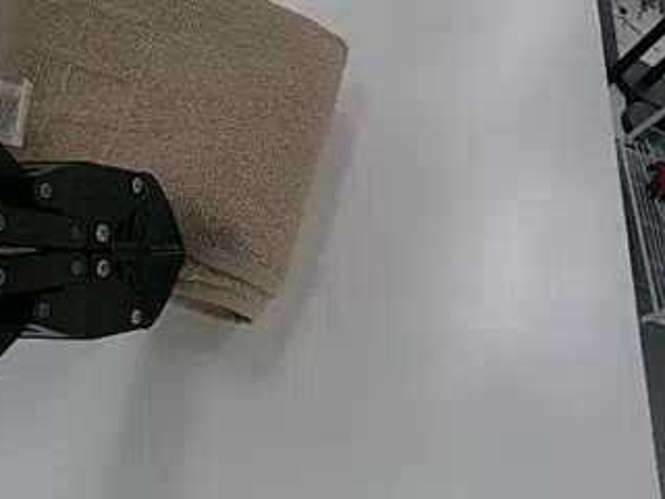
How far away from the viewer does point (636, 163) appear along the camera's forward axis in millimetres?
1654

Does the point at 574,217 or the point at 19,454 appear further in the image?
the point at 574,217

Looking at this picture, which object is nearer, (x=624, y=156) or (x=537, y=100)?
(x=537, y=100)

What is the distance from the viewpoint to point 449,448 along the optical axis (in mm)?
223

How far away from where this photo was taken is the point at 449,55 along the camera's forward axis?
0.37m

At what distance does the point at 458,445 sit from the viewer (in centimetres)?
22.5

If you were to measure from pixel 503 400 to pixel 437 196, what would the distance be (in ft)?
0.42

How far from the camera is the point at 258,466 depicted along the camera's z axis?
0.642 ft

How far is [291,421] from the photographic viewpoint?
8.19 inches

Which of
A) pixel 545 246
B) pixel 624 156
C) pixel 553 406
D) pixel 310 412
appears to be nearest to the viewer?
pixel 310 412

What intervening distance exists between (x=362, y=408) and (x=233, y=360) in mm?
66

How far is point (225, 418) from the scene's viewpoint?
0.20 m

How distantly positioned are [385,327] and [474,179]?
0.439ft

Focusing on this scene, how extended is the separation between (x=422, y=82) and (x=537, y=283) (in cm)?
17.2

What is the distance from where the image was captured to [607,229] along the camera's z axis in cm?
32.9

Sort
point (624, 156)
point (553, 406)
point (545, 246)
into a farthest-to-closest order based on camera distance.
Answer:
point (624, 156), point (545, 246), point (553, 406)

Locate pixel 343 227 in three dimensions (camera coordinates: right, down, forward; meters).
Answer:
(0.007, -0.013, 0.263)

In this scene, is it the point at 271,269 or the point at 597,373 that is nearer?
the point at 271,269

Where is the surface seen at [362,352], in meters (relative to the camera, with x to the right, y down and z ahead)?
(0.015, 0.053, 0.233)

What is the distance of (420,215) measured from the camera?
28.5 centimetres

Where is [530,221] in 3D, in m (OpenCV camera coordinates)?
(0.137, -0.019, 0.310)

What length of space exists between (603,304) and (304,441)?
217mm

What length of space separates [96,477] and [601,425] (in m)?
0.26
